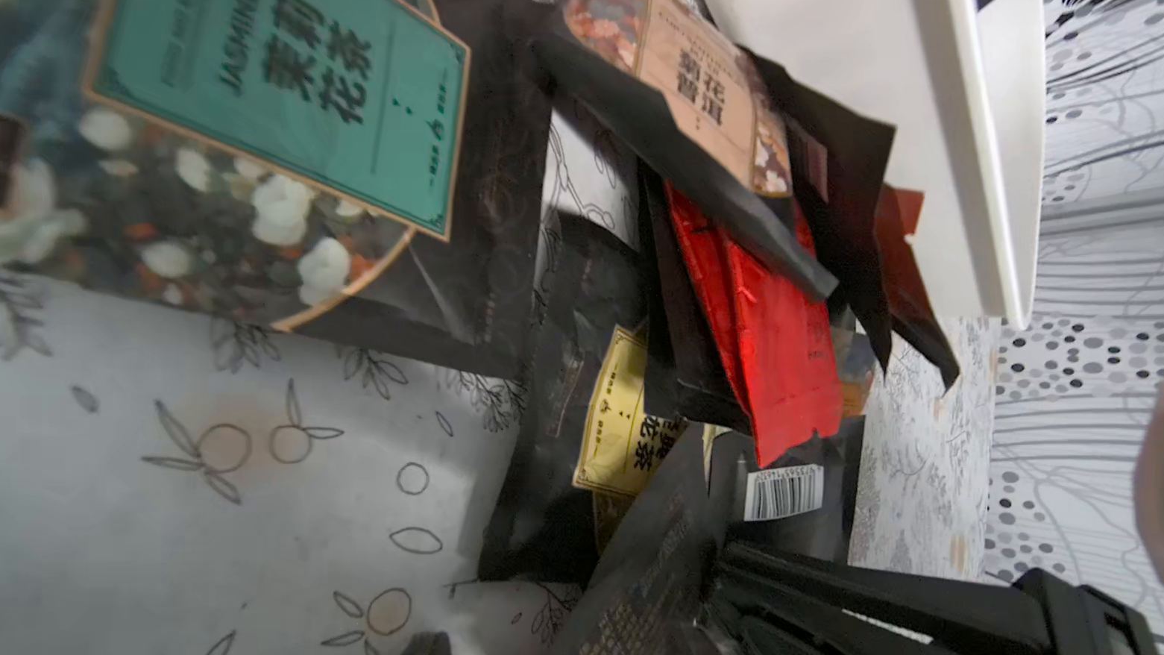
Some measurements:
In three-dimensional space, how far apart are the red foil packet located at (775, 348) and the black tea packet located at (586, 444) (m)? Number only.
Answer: 0.050
